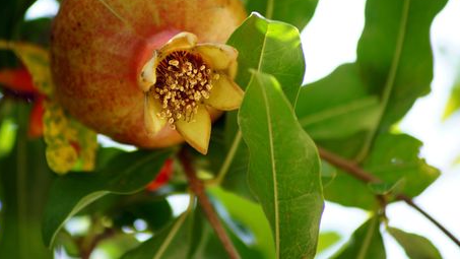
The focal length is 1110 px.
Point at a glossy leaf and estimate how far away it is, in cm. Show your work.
Position in the image: (99, 186)
Edge pixels: (44, 215), (170, 150)
Span in the image = √((170 − 44)² + (215 − 150)²) = 142 px
Actual span ≈ 5.7 cm
Depth = focal length × actual span / span in the image = 1110 × 5.7 / 142 = 44.6 cm
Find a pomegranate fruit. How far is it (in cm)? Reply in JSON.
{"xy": [148, 47], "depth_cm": 41.1}
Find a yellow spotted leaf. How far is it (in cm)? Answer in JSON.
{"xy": [28, 60], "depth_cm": 48.5}
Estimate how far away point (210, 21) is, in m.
0.422
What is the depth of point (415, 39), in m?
0.480
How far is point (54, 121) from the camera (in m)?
0.466
